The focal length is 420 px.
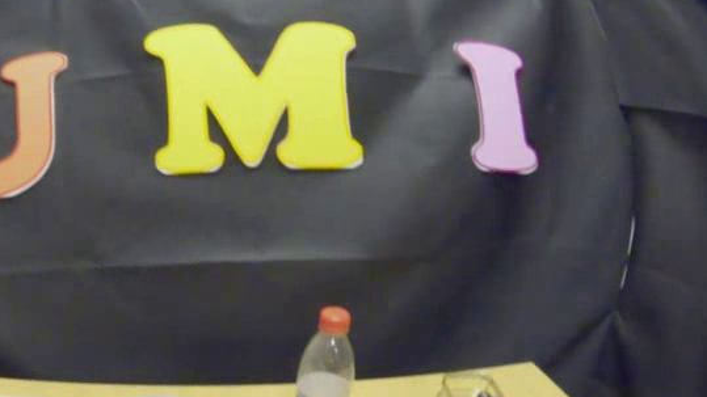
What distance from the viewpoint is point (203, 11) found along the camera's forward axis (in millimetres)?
664

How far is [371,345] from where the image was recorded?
78.6 centimetres

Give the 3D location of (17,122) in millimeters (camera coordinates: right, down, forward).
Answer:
(-552, -198, 565)

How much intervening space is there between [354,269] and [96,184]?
1.596 feet

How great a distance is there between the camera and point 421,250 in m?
0.801

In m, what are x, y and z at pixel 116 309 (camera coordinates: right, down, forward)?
(-0.409, 0.216, 0.624)

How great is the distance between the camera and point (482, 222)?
0.840 meters

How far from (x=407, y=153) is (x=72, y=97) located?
0.601m

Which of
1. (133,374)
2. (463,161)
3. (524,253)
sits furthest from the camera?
(524,253)

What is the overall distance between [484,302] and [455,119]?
42.2 cm

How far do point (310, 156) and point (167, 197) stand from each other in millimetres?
259

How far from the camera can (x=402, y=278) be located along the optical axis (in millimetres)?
794

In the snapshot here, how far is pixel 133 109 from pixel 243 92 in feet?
0.626

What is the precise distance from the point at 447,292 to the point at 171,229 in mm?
552

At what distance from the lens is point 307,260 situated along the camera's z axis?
734 millimetres

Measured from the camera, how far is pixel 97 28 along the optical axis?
611mm

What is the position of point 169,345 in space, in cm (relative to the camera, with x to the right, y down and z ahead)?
(-32.2, 29.9, 65.8)

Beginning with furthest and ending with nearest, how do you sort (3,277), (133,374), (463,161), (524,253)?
(524,253) > (463,161) > (133,374) > (3,277)

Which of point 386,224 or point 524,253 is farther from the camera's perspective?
point 524,253

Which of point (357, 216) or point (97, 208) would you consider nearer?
point (97, 208)

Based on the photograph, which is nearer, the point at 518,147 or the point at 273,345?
the point at 273,345

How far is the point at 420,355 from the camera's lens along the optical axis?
0.827 meters

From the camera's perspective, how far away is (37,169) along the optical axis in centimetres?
57.9
